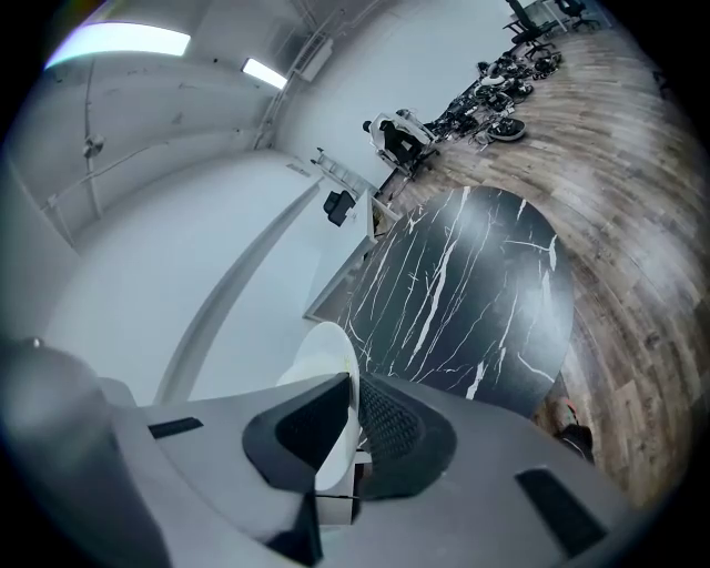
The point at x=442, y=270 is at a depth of 367 mm.
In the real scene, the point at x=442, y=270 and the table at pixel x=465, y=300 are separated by 106 mm, point to point.
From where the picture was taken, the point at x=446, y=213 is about 429 mm away.
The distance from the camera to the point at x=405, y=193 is 2555 mm.
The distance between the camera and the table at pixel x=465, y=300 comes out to 283 mm.
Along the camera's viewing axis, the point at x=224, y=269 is 1176 mm out.
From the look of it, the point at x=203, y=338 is 891 mm from the camera.
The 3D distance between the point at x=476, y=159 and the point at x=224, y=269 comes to 2689 mm.
